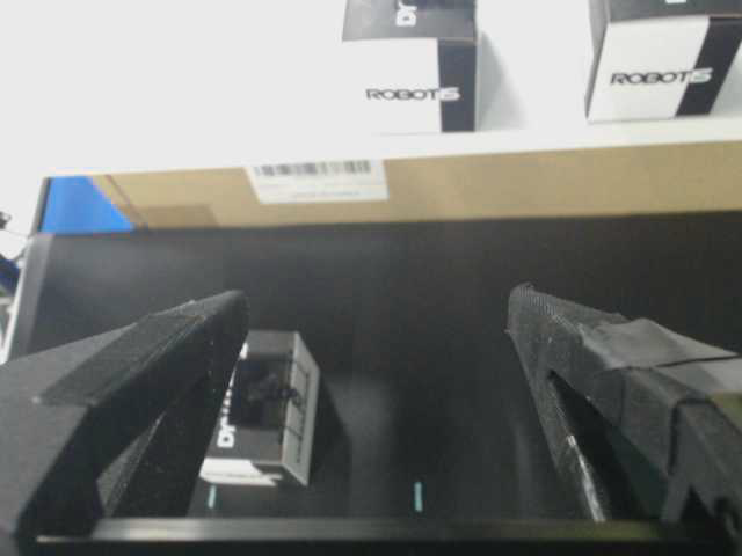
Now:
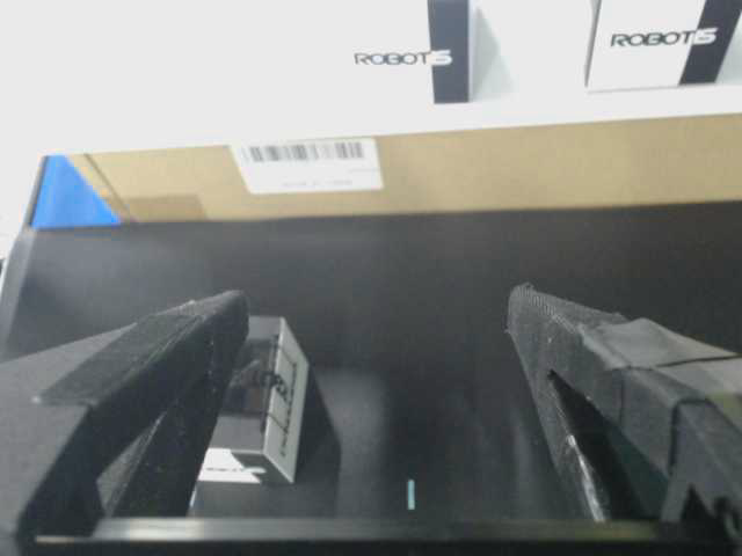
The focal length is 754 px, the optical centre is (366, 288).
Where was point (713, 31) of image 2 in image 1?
[708, 72]
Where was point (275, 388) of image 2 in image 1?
[291, 401]
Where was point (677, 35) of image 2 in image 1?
[674, 74]
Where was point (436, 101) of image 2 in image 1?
[443, 130]
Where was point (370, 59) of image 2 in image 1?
[381, 94]
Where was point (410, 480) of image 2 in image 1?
[418, 482]
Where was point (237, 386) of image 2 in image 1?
[255, 400]
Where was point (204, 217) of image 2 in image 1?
[216, 224]
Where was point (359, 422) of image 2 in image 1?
[369, 426]
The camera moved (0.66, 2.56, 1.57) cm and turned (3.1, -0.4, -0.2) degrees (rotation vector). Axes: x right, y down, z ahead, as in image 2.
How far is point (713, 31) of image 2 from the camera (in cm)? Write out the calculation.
Same point in image 1: (708, 72)
Lens distortion: small
Without the rotation = (708, 72) rotated by (-3.1, 0.4, 0.2) degrees = (710, 116)
Parallax in y = 116 − 31 = 85 px
Pixels from centre = 116 − 288 = -172 px
Depth = (focal length × move down − pixels from centre × move ahead) ÷ parallax = (754 × 2.56 − (-172) × 1.57) ÷ 85 = (1930.24 − (-270.04)) ÷ 85 = 2200.28 ÷ 85 = 25.9 cm
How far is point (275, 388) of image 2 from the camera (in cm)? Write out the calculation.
Same point in image 1: (291, 401)
Lens distortion: small
Without the rotation = (291, 401) rotated by (-3.1, 0.4, 0.2) degrees = (295, 443)
Parallax in y = 443 − 388 = 55 px
Pixels from centre = 443 − 288 = 155 px
Depth = (focal length × move down − pixels from centre × move ahead) ÷ parallax = (754 × 2.56 − 155 × 1.57) ÷ 55 = (1930.24 − 243.35) ÷ 55 = 1686.89 ÷ 55 = 30.7 cm
